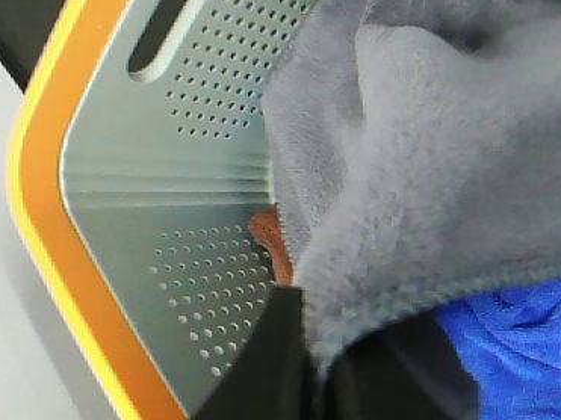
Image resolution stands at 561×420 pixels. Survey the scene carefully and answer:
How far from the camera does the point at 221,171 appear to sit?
0.472 meters

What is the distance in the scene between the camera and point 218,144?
45.7 centimetres

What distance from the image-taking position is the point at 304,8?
410 mm

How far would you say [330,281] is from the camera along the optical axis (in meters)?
0.111

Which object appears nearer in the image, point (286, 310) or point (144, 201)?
point (286, 310)

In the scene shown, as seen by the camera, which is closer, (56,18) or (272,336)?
(272,336)

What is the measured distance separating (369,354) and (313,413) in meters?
0.010

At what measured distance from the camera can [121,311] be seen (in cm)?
34.9

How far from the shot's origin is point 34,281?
0.485m

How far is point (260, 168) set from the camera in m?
0.486

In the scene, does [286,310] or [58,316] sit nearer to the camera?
[286,310]

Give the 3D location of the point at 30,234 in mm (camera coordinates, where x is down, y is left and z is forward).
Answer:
(11, 115, 352)

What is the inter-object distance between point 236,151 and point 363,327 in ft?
1.228

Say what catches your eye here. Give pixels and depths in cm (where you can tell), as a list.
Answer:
- perforated grey basket (203, 162): 45.8 cm
- grey-lavender towel (507, 147)

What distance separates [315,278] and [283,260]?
313 millimetres

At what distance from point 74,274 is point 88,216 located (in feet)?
0.148

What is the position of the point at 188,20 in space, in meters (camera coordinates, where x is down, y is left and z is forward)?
(-0.096, 0.047, 0.373)

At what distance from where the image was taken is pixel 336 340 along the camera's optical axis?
9.8 centimetres
